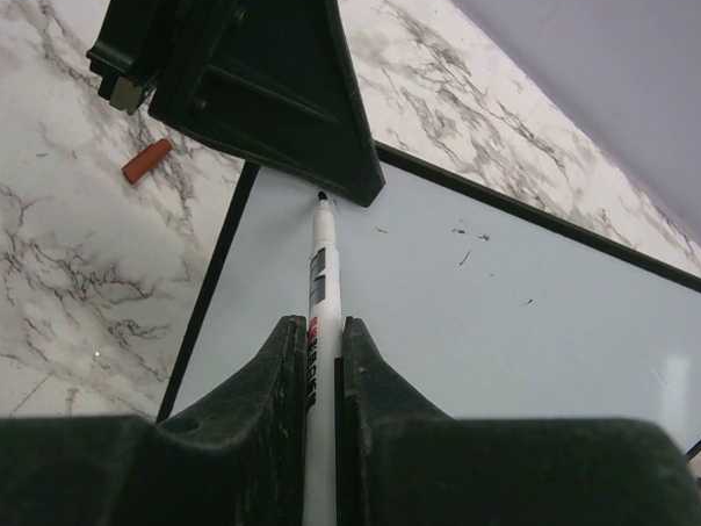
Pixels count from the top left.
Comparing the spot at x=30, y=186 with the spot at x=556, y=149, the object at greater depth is the spot at x=556, y=149.
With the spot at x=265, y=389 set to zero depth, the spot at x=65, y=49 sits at 28 cm.
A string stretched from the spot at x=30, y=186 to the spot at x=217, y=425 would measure 32 cm.
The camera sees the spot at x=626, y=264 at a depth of 23 cm.
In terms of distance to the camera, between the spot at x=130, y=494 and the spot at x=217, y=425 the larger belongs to the spot at x=217, y=425.
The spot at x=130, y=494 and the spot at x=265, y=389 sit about 5 cm from each other.
